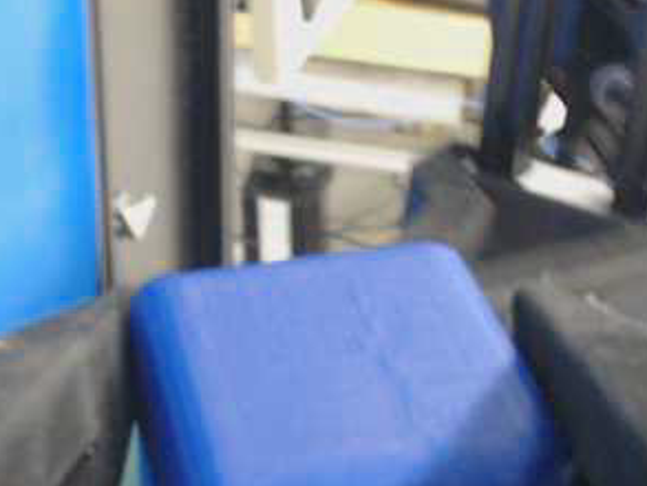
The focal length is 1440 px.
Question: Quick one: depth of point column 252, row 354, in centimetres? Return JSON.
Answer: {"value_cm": 13.1}

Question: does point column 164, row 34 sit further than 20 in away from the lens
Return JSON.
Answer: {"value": true}

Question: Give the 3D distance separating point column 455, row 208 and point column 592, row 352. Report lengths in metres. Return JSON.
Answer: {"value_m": 0.166}

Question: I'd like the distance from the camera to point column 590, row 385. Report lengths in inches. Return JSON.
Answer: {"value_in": 4.8}

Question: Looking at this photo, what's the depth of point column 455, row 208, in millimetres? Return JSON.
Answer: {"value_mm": 294}

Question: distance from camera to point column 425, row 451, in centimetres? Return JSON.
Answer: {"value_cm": 12.2}

